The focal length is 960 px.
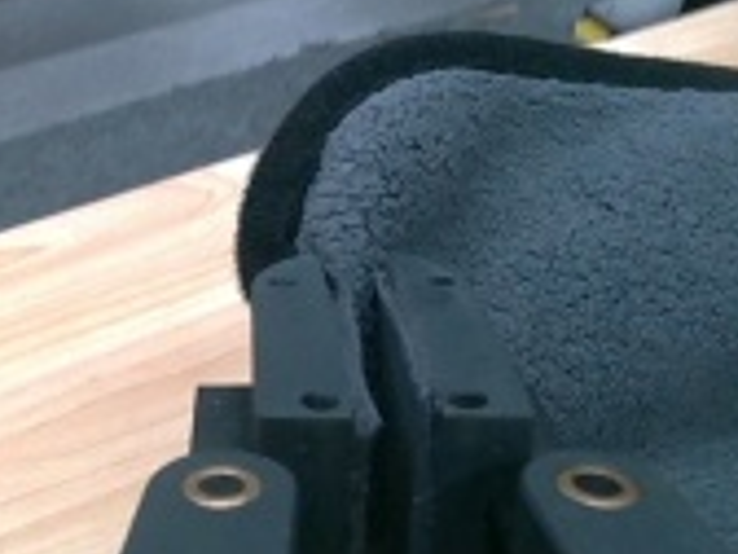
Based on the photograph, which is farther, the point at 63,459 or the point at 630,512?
the point at 63,459

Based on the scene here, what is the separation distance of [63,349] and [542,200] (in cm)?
22.2

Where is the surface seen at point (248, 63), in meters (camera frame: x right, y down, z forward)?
(-0.197, -0.340, 1.516)

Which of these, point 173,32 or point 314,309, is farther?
point 173,32

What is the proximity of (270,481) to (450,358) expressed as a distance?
0.89 inches

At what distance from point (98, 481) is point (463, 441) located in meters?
0.229

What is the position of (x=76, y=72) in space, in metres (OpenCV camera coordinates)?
(-0.474, -0.330, 1.499)

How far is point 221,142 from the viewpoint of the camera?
1365mm

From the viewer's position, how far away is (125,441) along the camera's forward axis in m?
0.294

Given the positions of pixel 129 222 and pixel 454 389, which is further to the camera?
pixel 129 222

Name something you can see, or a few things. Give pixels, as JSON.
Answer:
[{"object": "cloth", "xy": [731, 261]}]

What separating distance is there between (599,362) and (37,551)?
0.192 meters

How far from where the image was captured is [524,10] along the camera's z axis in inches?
64.12

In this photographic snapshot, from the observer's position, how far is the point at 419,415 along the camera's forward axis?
8.1 centimetres

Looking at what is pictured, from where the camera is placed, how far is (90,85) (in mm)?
1472

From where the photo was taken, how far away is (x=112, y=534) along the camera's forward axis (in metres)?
0.271

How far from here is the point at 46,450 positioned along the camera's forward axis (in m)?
0.291

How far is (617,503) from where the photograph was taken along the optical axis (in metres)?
0.071
